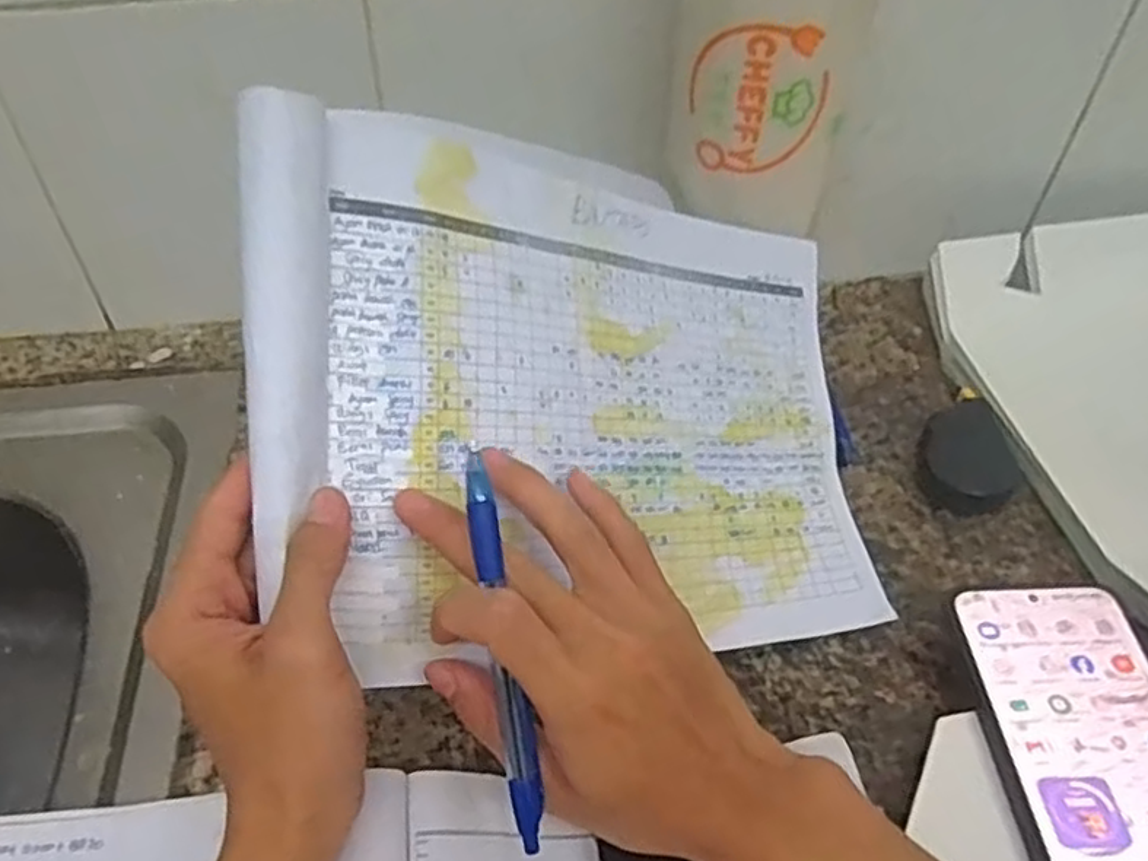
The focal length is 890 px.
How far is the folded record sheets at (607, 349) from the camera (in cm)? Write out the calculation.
Opposite edges: (245, 387), (828, 387)
Physical size: about 25.2 cm
Size in the image = 828 - 245 = 583 px
Distance from the camera = focal length * physical size / size in the image = 890 * 25.2 / 583 = 38.5 cm
